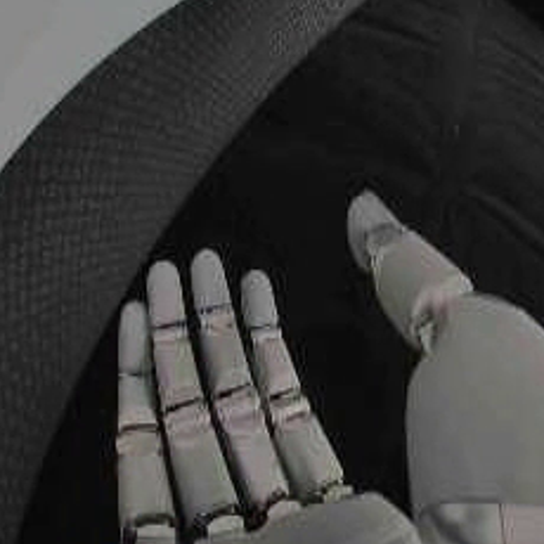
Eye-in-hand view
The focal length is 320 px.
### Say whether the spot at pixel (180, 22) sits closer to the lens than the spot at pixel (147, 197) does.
yes

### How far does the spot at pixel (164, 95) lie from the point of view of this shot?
about 22.0 centimeters

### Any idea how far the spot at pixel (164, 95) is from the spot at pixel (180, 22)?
about 4.3 centimeters

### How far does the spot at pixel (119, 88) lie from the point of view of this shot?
about 17.7 centimeters

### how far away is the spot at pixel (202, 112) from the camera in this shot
about 27.6 centimeters

